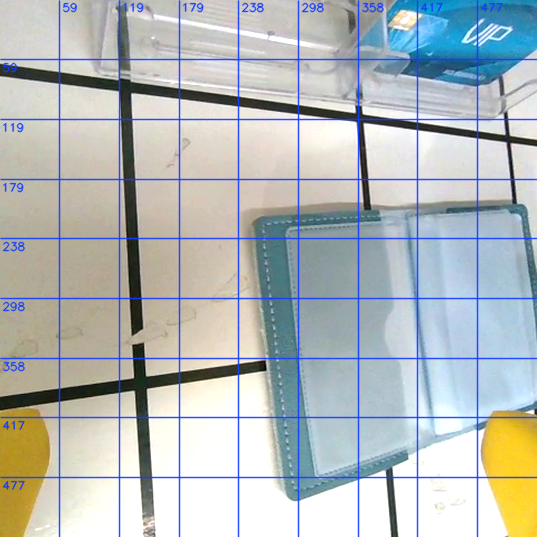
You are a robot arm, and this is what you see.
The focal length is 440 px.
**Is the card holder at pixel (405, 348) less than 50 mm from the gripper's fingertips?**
No

